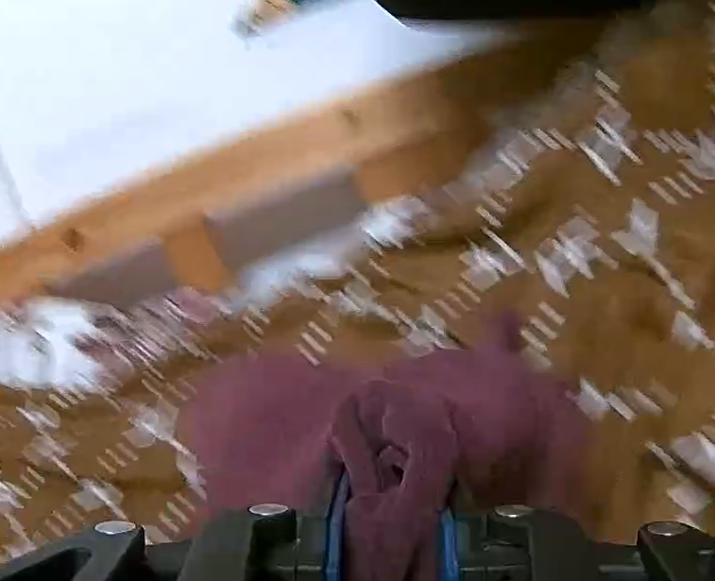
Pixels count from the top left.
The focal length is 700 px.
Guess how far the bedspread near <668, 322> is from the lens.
26.8 cm.
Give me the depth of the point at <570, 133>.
37.4 cm.
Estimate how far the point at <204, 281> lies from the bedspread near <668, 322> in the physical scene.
46.3 cm.
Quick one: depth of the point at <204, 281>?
64.6 cm.
